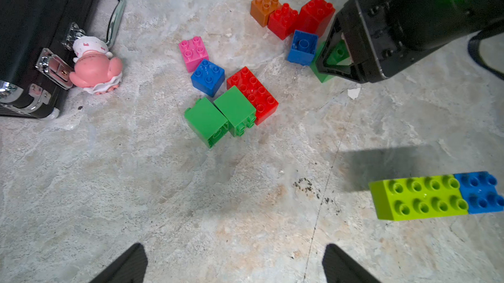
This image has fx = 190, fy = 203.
Is the long lime brick at x=422, y=197 farther left than the robot hand?

No

Versus the pink brick at x=194, y=52, is the long lime brick at x=422, y=197 further right or further left in the image?

right

To end up at the long lime brick at x=422, y=197, should the black case at x=24, y=6 be nudged left or right?

right

Tell me: right or left, which direction moves the gripper away from the blue brick at x=208, y=75?

right

To get to the long lime brick at x=422, y=197, which way along the depth axis does the blue brick at x=208, y=75 move, closer to the camera or farther from it?

closer

Judging by the image, which way, down or up, should the long lime brick at x=422, y=197 go to reach the blue brick at x=208, y=75?

up

Which vertical direction, in this photo, should the gripper move to put distance between itself and the pink brick at x=194, y=52?

down

